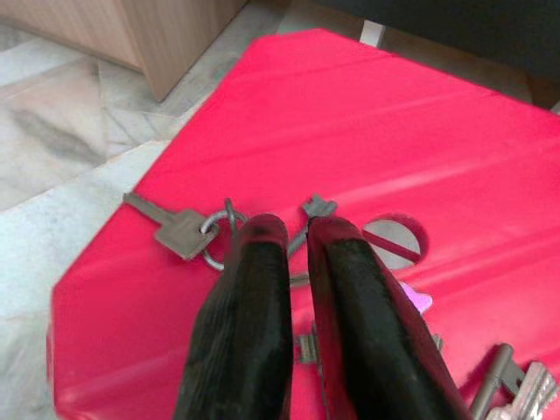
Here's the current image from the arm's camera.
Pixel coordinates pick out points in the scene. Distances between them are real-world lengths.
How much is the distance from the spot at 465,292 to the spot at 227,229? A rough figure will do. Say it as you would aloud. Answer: one hundred twelve millimetres
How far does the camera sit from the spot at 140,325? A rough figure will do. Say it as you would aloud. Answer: one hundred forty-nine millimetres
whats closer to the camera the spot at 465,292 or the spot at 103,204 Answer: the spot at 465,292
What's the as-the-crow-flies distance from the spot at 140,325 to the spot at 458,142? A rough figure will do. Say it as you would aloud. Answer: one hundred eighty-seven millimetres
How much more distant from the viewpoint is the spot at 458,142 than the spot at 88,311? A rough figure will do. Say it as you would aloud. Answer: forty-six millimetres
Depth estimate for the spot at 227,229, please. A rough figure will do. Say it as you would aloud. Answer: one hundred sixty-nine millimetres
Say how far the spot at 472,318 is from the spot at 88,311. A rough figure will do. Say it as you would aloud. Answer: one hundred sixty-five millimetres
